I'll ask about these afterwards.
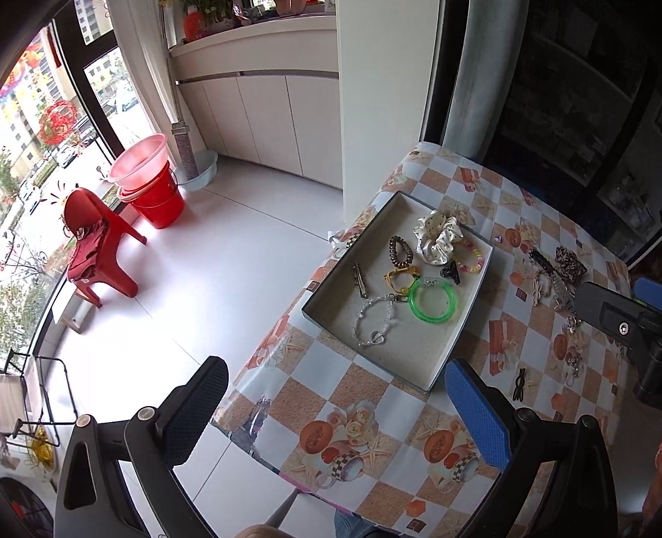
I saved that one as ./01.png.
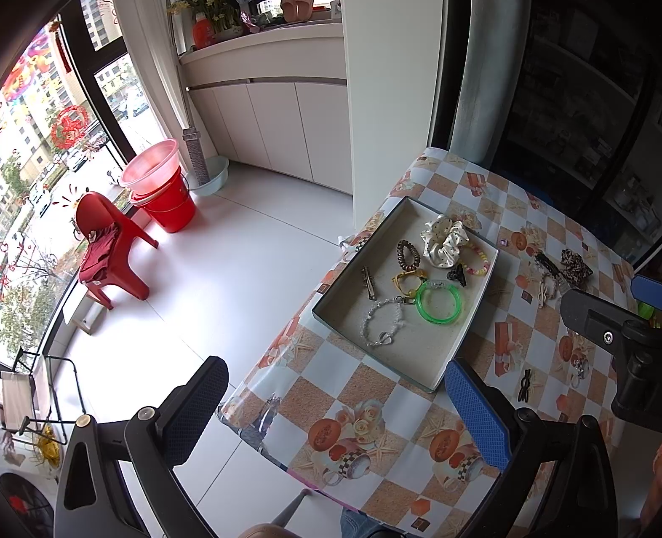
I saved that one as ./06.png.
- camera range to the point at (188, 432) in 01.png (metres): 0.07
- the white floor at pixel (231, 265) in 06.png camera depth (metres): 1.19
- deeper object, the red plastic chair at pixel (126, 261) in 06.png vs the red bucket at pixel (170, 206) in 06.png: red bucket
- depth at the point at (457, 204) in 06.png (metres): 0.51
